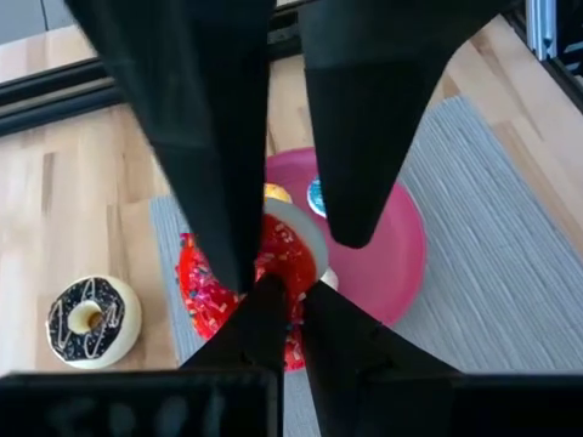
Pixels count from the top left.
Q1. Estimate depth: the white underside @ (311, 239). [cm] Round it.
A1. About 11 centimetres.

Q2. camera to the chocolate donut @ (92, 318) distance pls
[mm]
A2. It's roughly 337 millimetres from the lens.

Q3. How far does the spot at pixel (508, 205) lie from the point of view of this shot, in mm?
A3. Close to 381 millimetres.

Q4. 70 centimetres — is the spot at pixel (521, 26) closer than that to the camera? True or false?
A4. true

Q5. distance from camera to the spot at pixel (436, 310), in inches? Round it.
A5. Looks like 13 inches.

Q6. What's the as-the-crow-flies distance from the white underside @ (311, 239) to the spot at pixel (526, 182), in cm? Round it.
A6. Straight line: 36 centimetres.

